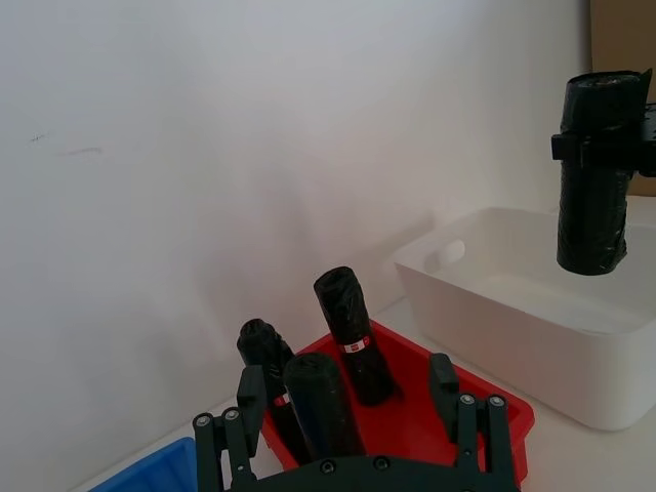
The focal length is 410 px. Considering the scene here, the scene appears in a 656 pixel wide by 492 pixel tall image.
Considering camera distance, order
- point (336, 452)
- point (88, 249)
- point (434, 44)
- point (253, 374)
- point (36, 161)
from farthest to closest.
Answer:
point (434, 44), point (88, 249), point (36, 161), point (336, 452), point (253, 374)

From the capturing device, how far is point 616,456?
332 millimetres

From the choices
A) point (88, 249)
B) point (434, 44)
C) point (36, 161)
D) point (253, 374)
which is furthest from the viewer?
point (434, 44)

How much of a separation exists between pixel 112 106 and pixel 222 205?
15.6 cm

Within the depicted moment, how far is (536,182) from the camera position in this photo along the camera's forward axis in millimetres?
760

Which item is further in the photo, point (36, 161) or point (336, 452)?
point (36, 161)

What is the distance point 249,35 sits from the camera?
473 millimetres

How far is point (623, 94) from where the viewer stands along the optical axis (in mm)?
266

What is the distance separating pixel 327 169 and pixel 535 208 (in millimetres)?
454

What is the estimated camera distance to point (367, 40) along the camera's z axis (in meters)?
0.55

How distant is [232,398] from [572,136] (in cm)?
48.8

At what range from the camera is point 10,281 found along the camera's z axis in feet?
1.31

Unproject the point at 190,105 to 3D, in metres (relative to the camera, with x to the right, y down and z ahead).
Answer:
(-0.158, -0.153, 0.455)

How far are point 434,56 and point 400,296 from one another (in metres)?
0.37

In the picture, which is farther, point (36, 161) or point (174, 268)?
point (174, 268)

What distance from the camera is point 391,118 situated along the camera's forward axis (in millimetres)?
584

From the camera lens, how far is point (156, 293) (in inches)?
18.54

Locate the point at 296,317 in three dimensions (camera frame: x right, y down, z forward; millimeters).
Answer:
(-46, 108, 567)

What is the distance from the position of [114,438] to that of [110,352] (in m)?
0.11

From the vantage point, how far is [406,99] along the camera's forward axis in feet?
1.94

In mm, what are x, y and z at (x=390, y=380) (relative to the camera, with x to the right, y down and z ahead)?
(66, 155, 444)

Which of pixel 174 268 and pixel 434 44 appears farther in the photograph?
pixel 434 44

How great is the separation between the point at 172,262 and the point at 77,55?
0.23 meters
